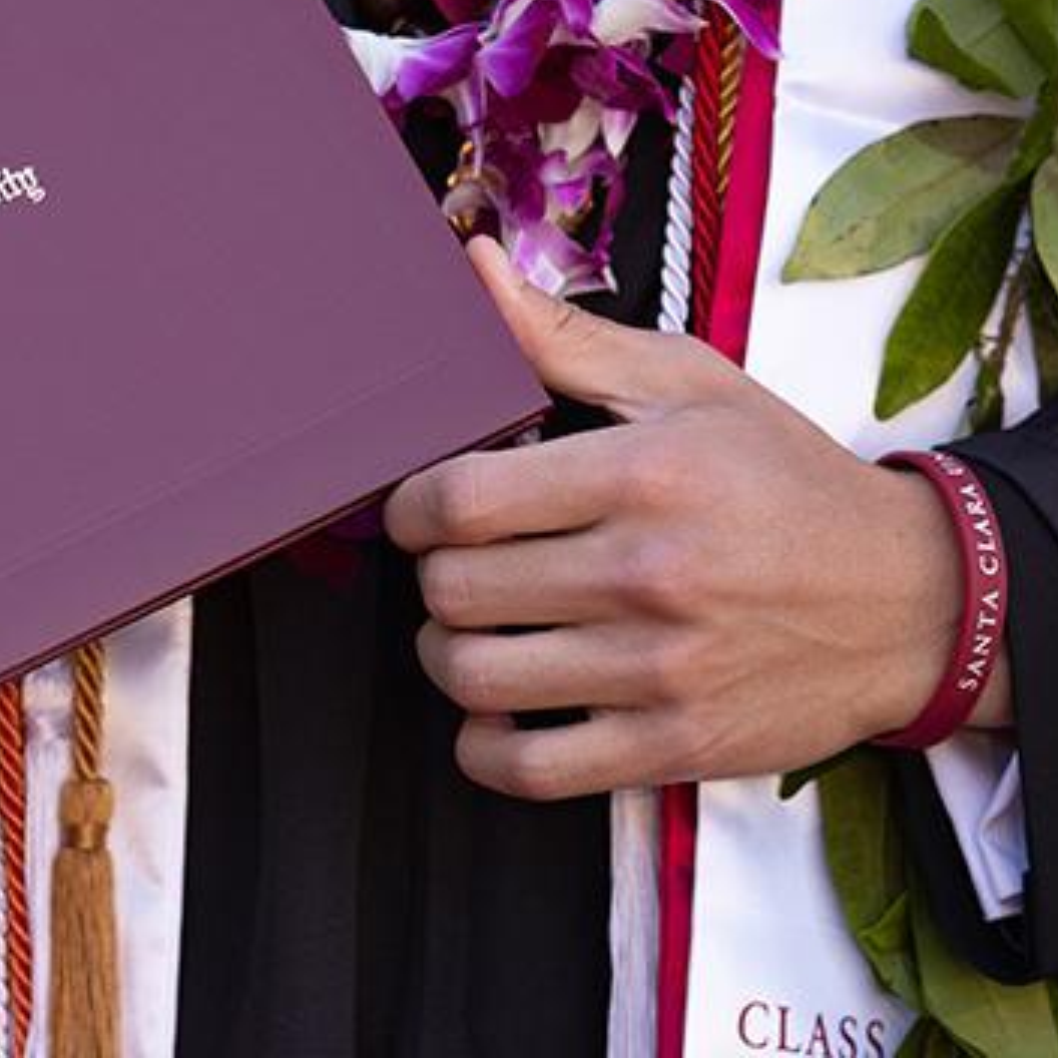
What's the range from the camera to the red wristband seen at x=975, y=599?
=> 1.18 metres
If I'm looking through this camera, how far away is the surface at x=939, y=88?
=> 1.24 metres
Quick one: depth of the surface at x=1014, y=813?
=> 1.22 metres
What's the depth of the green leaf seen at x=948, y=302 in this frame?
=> 1.23 metres
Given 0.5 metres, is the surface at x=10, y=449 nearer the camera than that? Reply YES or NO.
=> NO
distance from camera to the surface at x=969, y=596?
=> 1.18 metres
